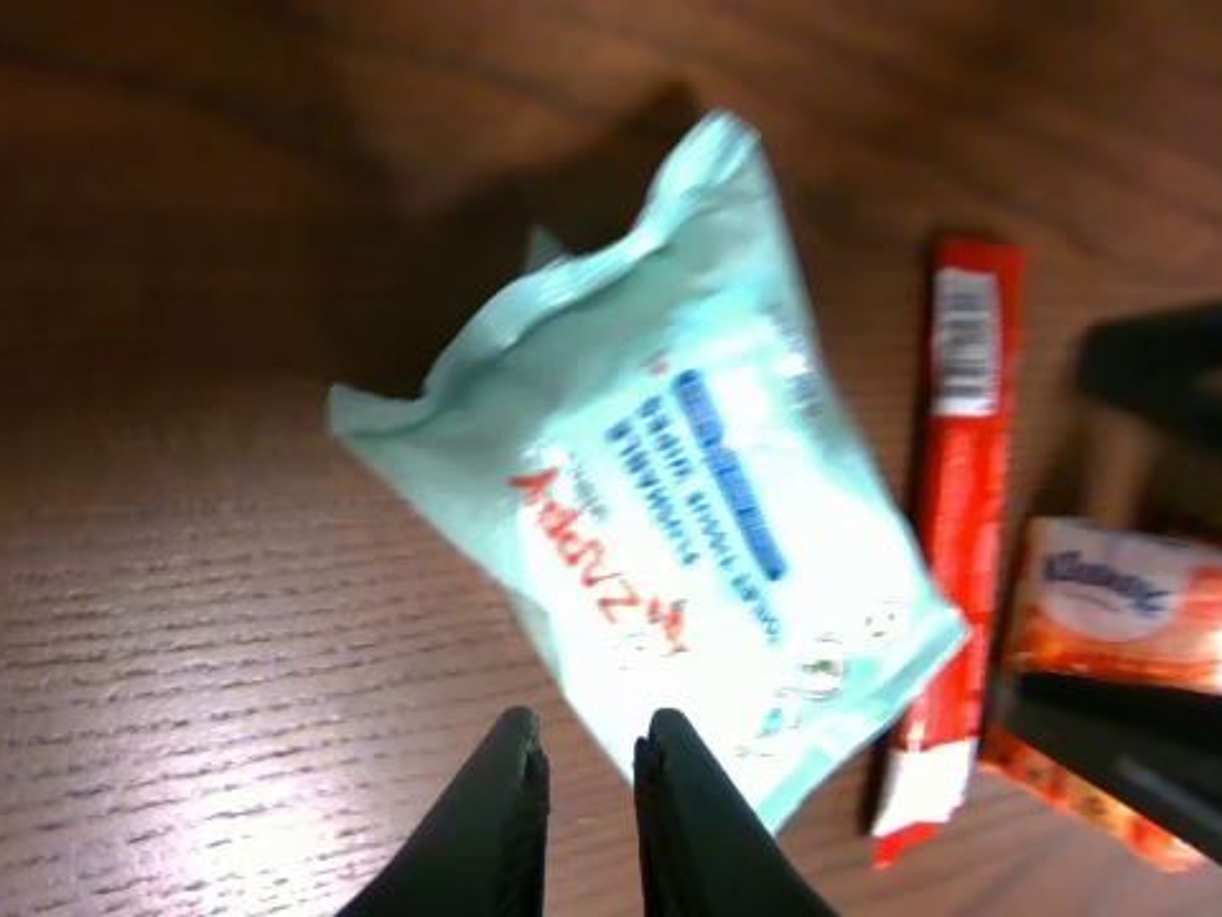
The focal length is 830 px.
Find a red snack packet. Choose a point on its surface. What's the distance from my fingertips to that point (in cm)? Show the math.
Where the fingertips would meet: pixel (575, 752), depth ≈ 9.5 cm
Red snack packet: pixel (971, 319), depth ≈ 19.1 cm
Ahead = object depth - fingertip depth = 19.1 - 9.5 = 9.6 cm
Right of the fingertips ≈ 9.0 cm
Down from the fingertips ≈ -6.6 cm
Straight-line distance = sqrt(ahead^2 + right^2 + down^2) = sqrt(9.6^2 + 9.0^2 + (-6.6)^2) = 14.7 cm
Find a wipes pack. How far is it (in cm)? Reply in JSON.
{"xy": [625, 449], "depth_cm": 13.0}
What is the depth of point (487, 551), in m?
0.132
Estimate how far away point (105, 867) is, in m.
0.129
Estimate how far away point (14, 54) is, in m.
0.105
